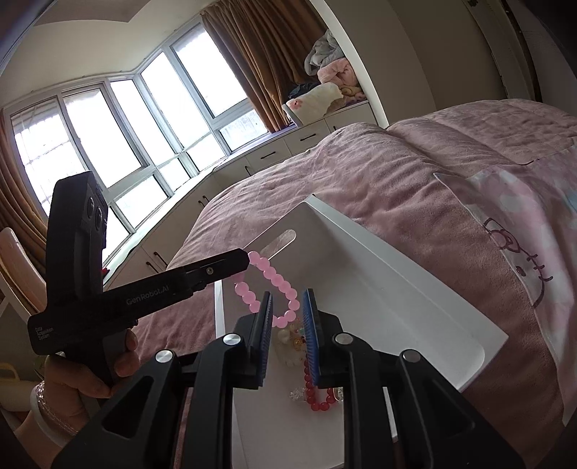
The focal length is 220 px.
Input: depth from camera for the surface at (404,120)
A: 0.41 m
B: 0.71 m
Output: B
Input: Between the surface at (355,262) and the surface at (328,70), what's closest to the camera?
A: the surface at (328,70)
B: the surface at (355,262)
Output: B
Input: Can you tell if the surface at (233,127) is more than 4.7 m away from the camera?
A: Yes
B: No
Output: B
Input: I want to know how far the surface at (177,211) is from the camera.
A: 1.35 m
B: 2.52 m
Output: A
Input: Give the depth of the surface at (116,179) relative to the camera.
A: 1.51 m
B: 2.74 m
Output: A
